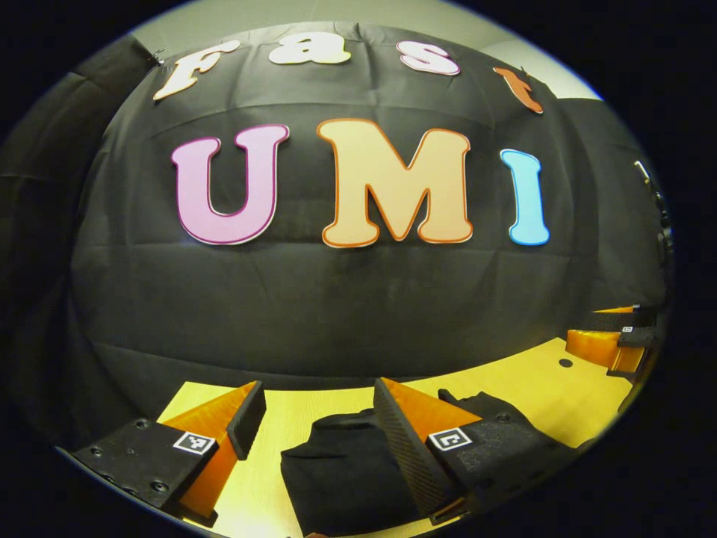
The table at (288, 407) or the spot at pixel (255, 220), farther from camera?
(A) the spot at pixel (255, 220)
(B) the table at (288, 407)
Answer: (A) the spot at pixel (255, 220)
i need the depth for the spot at pixel (384, 373)
(A) 157.4 centimetres
(B) 50.7 centimetres
(C) 73.9 centimetres
(D) 107.9 centimetres
Answer: (B) 50.7 centimetres
Less than 20 centimetres between the lens and the spot at pixel (189, 226)?
(A) No
(B) Yes
Answer: (A) No
Using depth, how far is the spot at pixel (255, 220) from the table at (288, 407)?
(A) 20.9 centimetres
(B) 40.6 centimetres
Answer: (B) 40.6 centimetres
